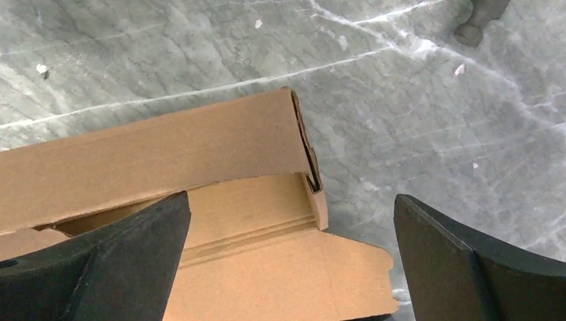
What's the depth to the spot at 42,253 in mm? 90
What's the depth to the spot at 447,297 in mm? 92
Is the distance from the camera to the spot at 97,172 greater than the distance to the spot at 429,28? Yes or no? no
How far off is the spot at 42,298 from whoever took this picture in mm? 70
